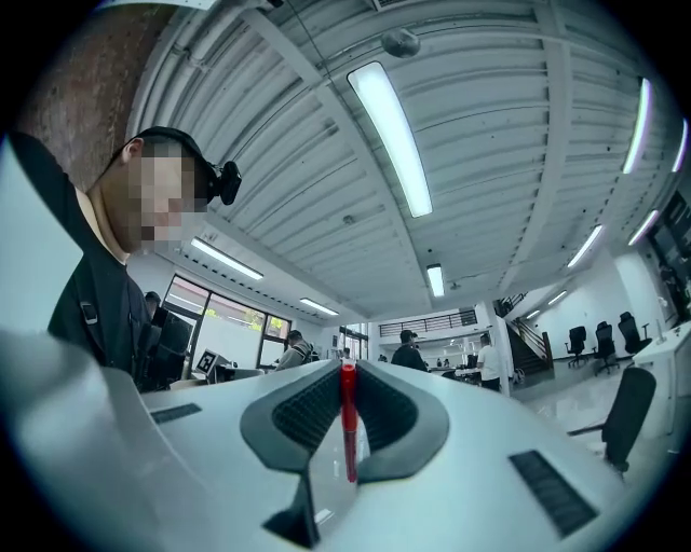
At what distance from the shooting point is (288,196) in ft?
5.214

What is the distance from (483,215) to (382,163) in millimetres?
1446

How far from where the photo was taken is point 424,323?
6.601 m

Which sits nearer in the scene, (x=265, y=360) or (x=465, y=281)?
(x=465, y=281)

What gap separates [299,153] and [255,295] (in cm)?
361.7

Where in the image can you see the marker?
[349, 415]

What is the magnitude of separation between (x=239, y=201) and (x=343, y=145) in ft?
4.351

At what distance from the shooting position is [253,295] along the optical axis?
3.776m

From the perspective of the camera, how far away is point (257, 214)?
69.82 inches

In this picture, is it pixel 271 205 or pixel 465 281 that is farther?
pixel 465 281

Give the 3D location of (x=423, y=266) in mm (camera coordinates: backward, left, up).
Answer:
(-2677, -1324, 191)

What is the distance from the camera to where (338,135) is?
1069mm

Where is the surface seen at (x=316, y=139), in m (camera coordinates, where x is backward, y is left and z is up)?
(-1.102, 0.256, 1.152)

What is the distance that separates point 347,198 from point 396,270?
162.2cm

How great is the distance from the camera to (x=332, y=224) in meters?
1.942

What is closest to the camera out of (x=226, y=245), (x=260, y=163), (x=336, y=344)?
(x=260, y=163)

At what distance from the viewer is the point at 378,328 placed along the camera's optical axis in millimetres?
6208

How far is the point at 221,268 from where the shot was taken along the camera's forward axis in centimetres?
290.8
